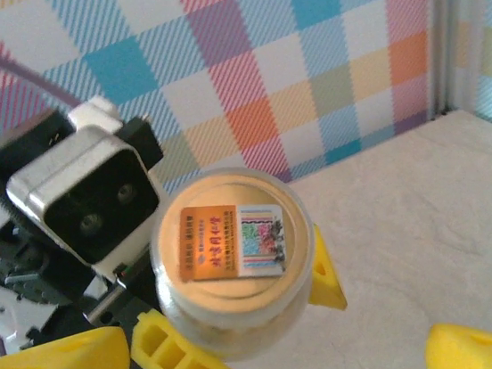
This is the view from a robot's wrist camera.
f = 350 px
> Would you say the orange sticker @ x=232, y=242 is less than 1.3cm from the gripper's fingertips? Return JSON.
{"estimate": false}
